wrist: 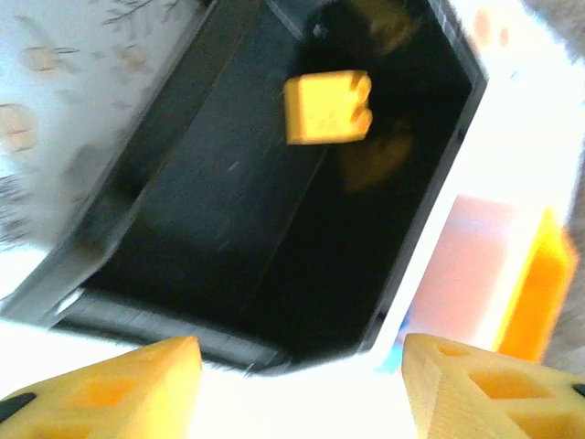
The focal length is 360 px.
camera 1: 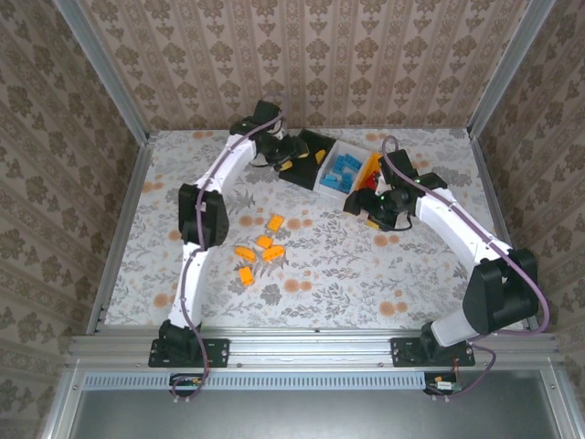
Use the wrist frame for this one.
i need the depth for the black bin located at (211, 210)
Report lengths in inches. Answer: 7.0
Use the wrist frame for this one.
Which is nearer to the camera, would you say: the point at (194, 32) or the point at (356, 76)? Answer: point at (194, 32)
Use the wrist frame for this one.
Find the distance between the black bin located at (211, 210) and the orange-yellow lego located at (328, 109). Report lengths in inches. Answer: 3.1
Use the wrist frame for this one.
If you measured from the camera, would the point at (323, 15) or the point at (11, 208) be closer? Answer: point at (11, 208)
